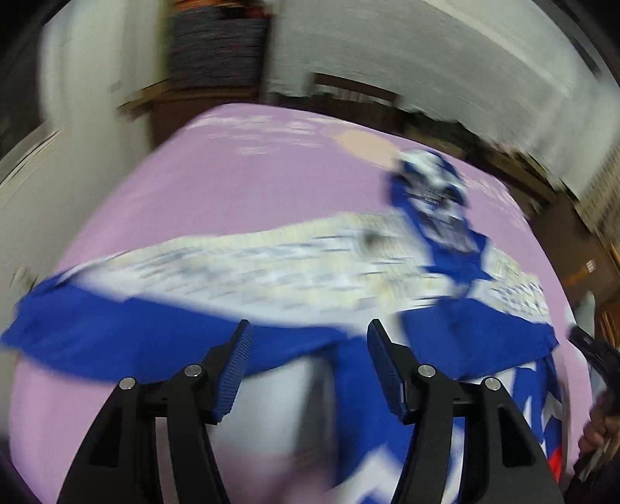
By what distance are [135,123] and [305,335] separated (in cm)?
132.5

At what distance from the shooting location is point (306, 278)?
20.3 cm

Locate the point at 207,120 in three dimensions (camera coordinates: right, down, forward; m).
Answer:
(-0.218, -0.299, 0.401)

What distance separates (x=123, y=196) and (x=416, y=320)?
0.36 meters

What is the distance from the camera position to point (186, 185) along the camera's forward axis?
0.862ft

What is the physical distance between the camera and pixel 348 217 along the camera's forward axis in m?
0.25

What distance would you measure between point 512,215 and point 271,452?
27.13 inches

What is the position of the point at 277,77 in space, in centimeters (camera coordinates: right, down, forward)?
(-14.5, -78.2, 77.7)

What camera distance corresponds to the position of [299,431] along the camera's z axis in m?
0.13

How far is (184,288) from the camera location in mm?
176

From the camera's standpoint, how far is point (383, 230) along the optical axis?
25.1 centimetres

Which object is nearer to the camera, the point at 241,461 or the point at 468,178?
the point at 241,461

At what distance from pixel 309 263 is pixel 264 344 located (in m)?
0.09

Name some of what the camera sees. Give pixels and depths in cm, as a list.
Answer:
- hood (430, 182): 31.7 cm
- hoodie (271, 271): 20.1 cm
- pink table cover (233, 186): 27.5 cm

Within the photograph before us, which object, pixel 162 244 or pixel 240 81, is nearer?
pixel 162 244

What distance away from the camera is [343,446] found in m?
0.12

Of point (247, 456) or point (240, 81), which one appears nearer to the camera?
point (247, 456)

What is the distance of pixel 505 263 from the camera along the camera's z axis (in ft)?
0.90
